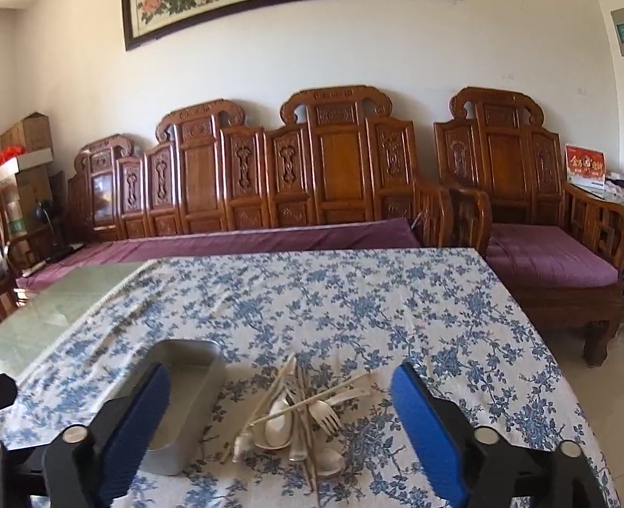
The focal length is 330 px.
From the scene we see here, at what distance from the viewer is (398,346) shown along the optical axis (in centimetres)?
50.4

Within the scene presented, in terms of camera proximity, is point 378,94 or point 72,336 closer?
point 72,336

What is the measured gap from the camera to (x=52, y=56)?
1.472 meters

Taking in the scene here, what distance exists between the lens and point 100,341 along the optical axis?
56.0cm

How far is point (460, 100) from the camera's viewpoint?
133.3 centimetres

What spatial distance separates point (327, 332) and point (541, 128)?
5.077 ft

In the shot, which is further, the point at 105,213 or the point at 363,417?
the point at 105,213

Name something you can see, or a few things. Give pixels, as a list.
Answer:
- tray (181,403)

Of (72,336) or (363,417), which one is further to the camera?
(72,336)

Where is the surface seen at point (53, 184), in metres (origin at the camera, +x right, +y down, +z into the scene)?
(-1.786, -0.536, 1.738)

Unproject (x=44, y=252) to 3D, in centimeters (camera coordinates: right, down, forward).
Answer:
(-163.2, -4.8, 152.8)

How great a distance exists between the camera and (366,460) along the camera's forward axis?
0.313 metres

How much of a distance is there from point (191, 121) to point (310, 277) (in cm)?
126.0

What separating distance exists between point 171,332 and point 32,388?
0.320 metres

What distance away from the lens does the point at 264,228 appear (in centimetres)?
157.7

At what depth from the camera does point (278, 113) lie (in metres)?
1.529

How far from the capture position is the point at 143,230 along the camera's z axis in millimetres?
1699

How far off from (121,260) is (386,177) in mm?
1303
